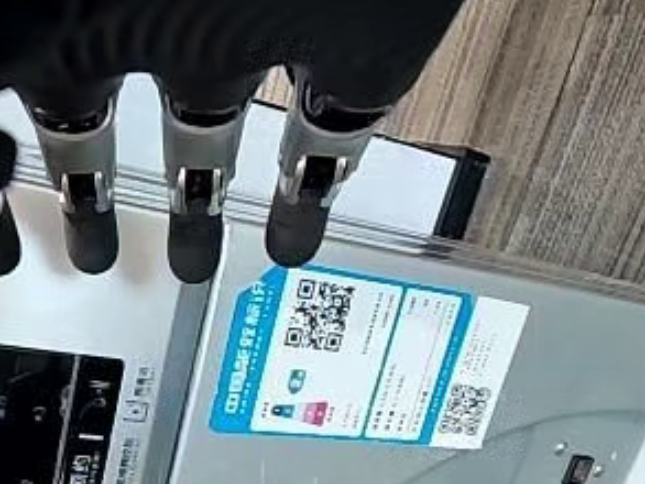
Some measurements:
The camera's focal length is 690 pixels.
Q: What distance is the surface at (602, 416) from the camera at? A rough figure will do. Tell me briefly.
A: The surface at (602, 416) sits about 35 cm away.
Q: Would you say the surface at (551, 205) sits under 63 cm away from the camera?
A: No
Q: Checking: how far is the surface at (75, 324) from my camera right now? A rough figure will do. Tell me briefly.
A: Roughly 21 cm.
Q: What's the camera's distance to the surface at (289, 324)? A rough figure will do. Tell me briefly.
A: Its depth is about 25 cm.
